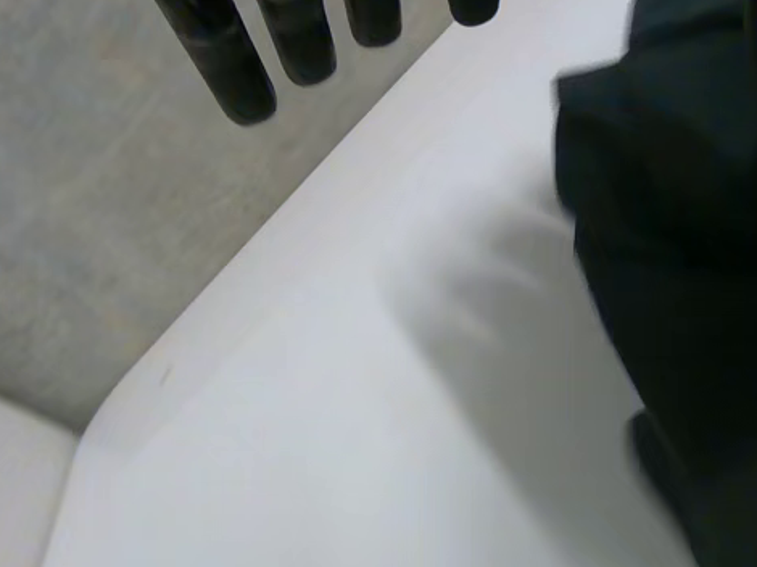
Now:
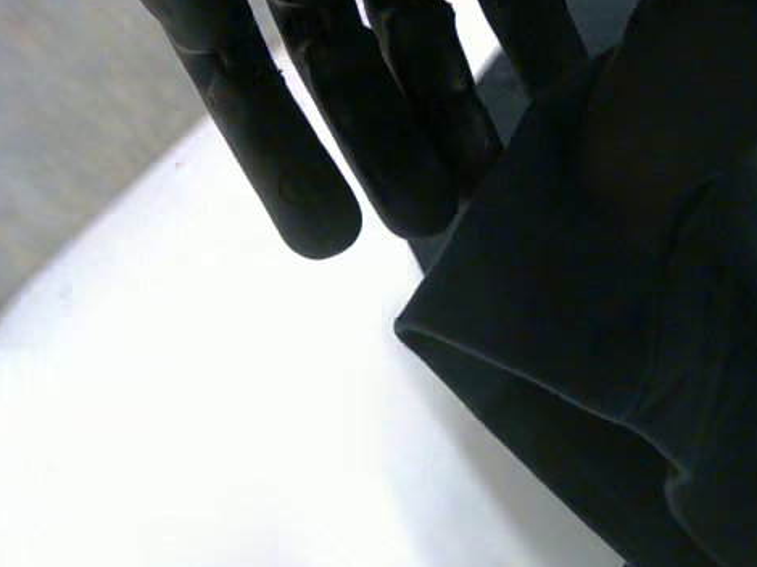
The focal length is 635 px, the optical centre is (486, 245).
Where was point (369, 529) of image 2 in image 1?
out of view
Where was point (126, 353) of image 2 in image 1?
[230, 460]
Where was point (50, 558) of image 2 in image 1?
out of view
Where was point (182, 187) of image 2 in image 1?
[306, 231]
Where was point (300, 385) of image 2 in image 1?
[544, 537]
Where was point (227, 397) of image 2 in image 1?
[391, 550]
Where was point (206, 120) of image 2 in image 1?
[332, 154]
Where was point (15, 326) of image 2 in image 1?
[112, 421]
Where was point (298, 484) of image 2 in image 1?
out of view
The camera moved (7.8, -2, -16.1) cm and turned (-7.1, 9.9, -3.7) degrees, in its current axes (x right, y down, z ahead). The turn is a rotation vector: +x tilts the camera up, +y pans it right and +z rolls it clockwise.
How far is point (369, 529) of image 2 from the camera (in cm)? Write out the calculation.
Same point in image 1: out of view, so can't triangulate
Depth ~ 24.8 cm
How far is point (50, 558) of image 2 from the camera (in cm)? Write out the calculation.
Same point in image 1: out of view, so can't triangulate
Depth ~ 34.5 cm
